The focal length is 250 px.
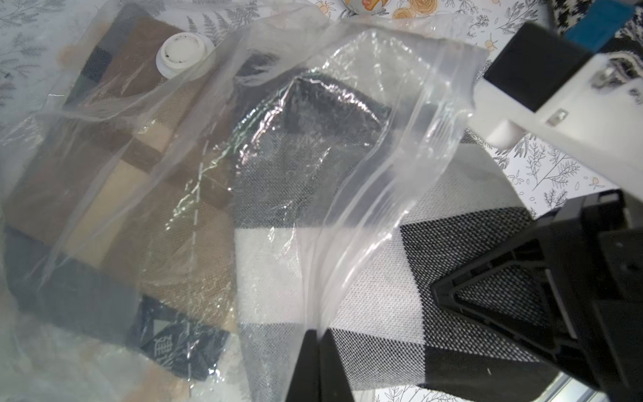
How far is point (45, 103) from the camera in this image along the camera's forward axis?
254mm

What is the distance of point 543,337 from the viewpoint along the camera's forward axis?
126 mm

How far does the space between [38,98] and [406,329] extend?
414mm

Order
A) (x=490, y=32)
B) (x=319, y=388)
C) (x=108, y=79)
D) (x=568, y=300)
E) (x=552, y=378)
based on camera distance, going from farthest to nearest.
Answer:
(x=490, y=32)
(x=108, y=79)
(x=552, y=378)
(x=568, y=300)
(x=319, y=388)

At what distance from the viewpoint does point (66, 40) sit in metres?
0.267

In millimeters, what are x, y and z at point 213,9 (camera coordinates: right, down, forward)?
(-133, -222, 298)

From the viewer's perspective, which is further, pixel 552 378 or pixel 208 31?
pixel 208 31

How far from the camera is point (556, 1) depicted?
34.7cm

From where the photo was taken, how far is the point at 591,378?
0.108 m

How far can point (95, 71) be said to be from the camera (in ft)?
0.867

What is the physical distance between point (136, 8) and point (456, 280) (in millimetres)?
418

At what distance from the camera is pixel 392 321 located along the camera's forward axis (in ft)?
0.533

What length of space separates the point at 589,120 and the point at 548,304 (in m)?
0.078

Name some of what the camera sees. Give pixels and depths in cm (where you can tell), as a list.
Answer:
- white valve cap [182, 53]: 27.4 cm
- vacuum bag [386, 108]

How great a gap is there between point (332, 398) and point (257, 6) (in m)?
0.379

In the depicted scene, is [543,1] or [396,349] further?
[543,1]

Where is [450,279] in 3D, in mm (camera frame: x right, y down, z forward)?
(78, 45, 153)

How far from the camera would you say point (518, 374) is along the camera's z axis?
0.143 m
